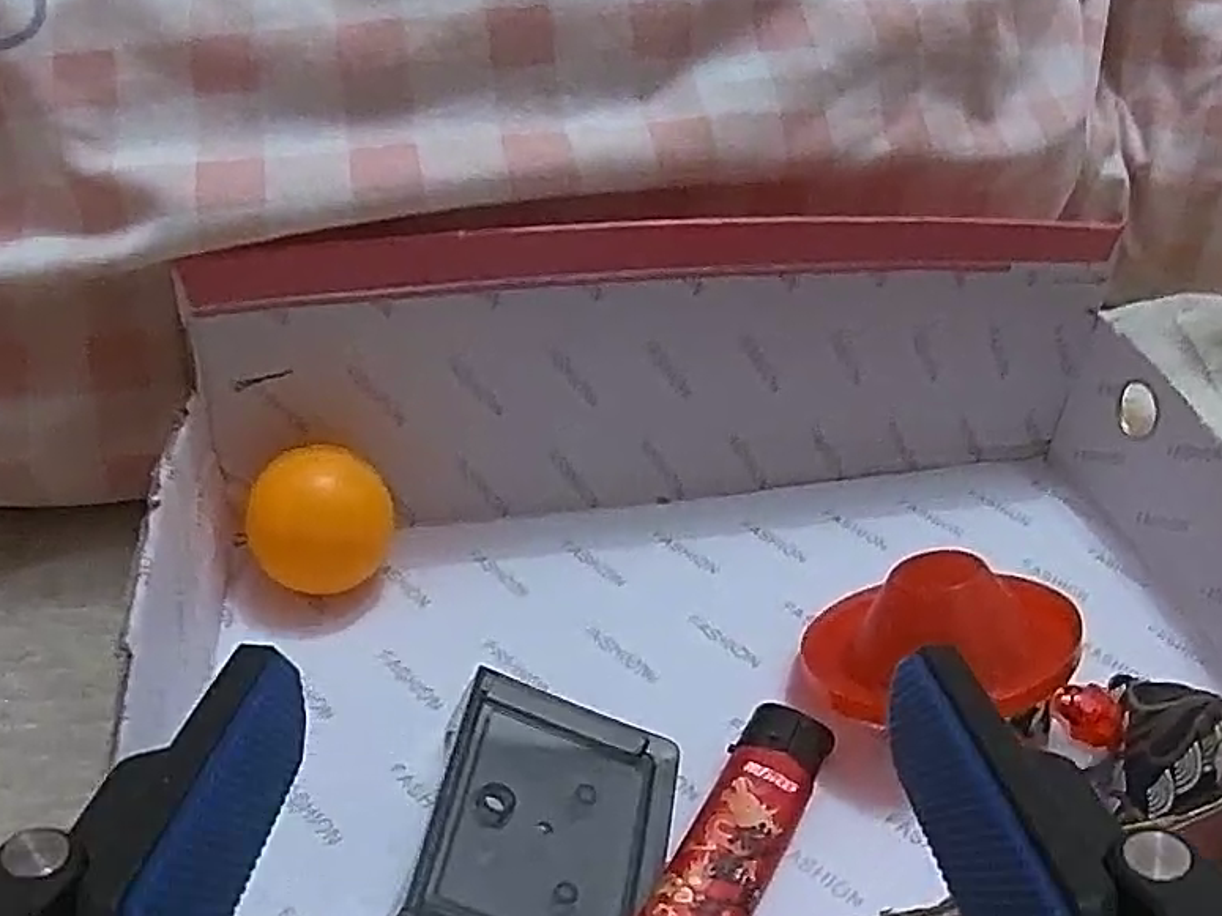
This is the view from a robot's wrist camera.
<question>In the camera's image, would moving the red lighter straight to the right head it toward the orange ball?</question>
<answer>no</answer>
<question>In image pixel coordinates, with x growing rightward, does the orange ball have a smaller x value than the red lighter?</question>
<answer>yes</answer>
